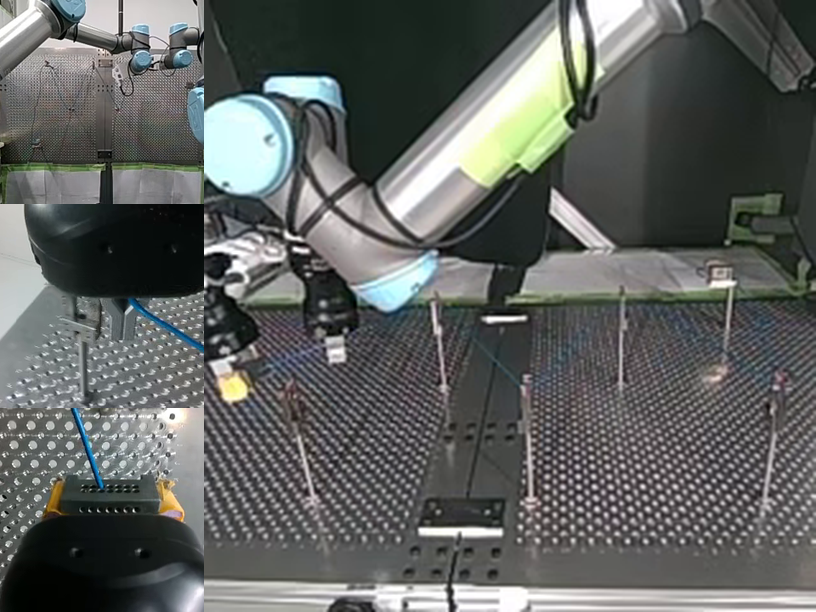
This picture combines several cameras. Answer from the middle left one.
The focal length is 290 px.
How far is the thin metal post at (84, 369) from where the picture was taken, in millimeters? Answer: 279
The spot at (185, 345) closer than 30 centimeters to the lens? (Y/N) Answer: N.
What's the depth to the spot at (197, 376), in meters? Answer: 0.342
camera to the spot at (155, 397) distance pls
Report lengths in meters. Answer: 0.320
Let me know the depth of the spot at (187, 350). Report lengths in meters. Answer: 0.372
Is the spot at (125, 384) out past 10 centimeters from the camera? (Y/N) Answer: Y.
